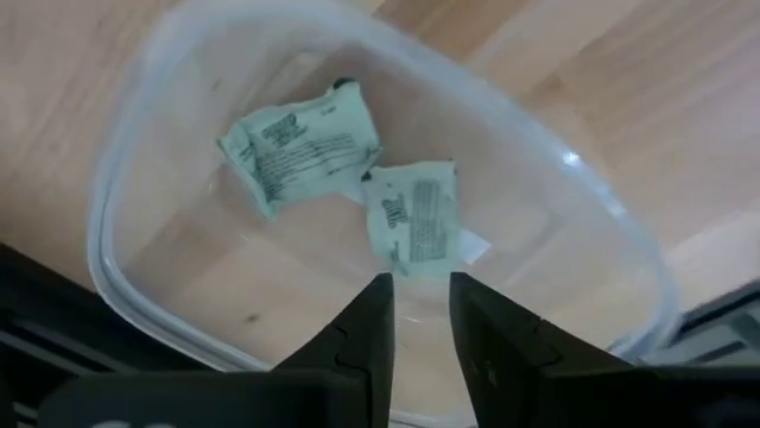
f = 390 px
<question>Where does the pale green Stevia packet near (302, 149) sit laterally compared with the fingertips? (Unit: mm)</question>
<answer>34 millimetres left, roughly.</answer>
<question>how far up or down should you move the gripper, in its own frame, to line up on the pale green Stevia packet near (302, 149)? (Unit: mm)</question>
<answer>Move the gripper 36 millimetres up.</answer>
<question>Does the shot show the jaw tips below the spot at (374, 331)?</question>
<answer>No.</answer>
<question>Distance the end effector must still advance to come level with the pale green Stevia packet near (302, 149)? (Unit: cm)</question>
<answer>1.5 centimetres in the pointing direction.</answer>
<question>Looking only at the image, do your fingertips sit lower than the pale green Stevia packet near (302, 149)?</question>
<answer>Yes.</answer>
